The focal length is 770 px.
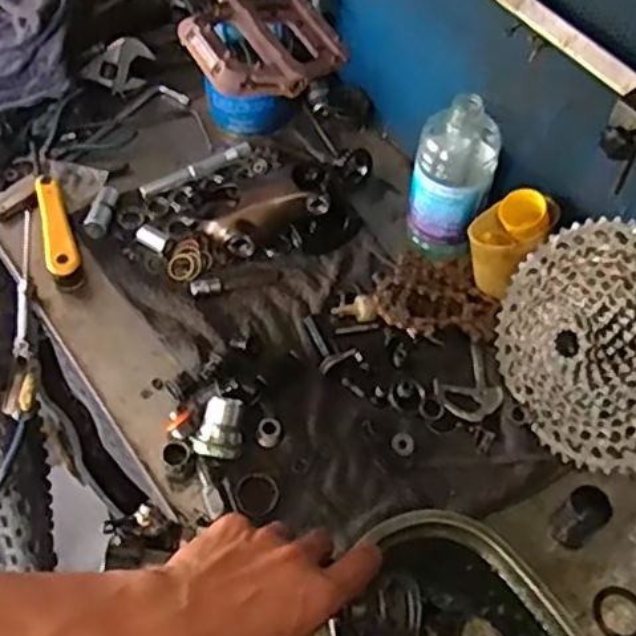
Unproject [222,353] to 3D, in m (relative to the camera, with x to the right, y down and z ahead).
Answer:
(-0.086, 0.032, 0.691)

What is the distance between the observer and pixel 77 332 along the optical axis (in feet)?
2.375

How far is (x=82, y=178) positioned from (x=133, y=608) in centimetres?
54.5

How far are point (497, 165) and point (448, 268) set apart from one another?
116 mm

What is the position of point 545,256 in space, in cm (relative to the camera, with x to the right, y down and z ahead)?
(19.4, -5.3, 67.0)

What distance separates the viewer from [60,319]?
0.730 meters

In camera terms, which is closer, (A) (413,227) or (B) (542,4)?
(B) (542,4)

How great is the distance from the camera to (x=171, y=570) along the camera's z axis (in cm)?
43.1

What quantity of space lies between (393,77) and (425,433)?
0.385 meters

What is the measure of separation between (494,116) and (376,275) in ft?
0.602

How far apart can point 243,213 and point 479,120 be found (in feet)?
0.780

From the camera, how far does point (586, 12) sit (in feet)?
1.928

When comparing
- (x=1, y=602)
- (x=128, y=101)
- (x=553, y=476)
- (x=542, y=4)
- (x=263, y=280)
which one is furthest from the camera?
(x=128, y=101)

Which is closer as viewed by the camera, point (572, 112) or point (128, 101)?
point (572, 112)

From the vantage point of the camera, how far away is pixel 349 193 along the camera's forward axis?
826mm

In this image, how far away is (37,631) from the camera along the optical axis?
1.245 ft

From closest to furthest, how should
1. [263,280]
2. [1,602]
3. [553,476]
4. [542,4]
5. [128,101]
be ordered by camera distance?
1. [1,602]
2. [542,4]
3. [553,476]
4. [263,280]
5. [128,101]

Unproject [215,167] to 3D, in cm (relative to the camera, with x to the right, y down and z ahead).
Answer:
(-11.1, -16.3, 83.4)

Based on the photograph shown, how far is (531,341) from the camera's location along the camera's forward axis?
666 mm

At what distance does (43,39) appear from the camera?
798 millimetres

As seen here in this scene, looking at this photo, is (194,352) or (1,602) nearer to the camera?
(1,602)

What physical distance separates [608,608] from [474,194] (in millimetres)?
363

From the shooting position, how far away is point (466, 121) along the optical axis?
0.679 meters
